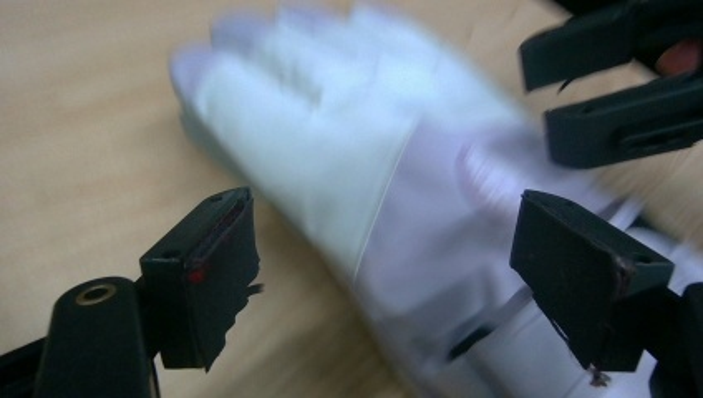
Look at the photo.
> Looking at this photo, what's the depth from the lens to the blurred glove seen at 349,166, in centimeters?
10.4
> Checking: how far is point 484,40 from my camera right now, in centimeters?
29.1
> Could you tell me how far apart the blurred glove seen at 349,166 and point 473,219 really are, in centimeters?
3.7
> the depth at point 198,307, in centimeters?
6.3
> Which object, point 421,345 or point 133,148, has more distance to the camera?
point 133,148
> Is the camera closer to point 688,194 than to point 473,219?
No
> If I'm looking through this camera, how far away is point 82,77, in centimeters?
20.5
